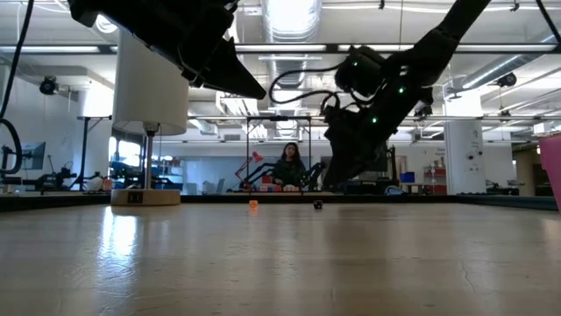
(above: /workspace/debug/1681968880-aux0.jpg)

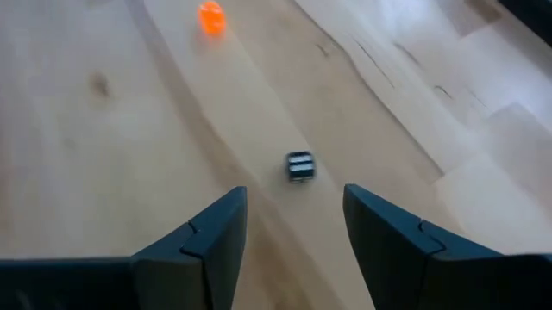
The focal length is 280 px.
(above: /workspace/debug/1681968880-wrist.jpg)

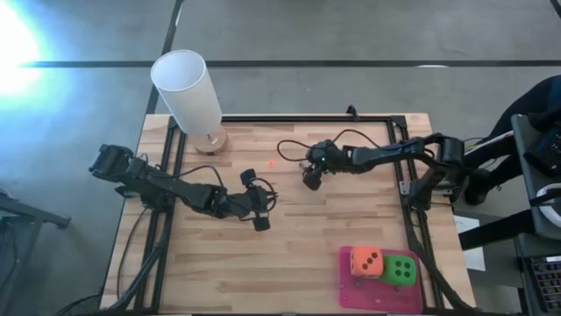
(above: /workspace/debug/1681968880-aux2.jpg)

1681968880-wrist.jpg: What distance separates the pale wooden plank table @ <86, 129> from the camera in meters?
around 0.164 metres
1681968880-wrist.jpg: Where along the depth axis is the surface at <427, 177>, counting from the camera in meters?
around 0.156 metres
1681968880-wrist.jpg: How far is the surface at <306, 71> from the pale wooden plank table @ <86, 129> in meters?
around 0.138 metres
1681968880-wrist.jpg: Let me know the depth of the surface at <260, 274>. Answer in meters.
around 0.138 metres
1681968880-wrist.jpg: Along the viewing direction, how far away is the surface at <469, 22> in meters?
around 0.198 metres
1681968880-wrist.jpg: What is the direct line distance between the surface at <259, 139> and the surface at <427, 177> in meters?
around 0.097 metres
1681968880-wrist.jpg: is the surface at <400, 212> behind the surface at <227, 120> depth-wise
no
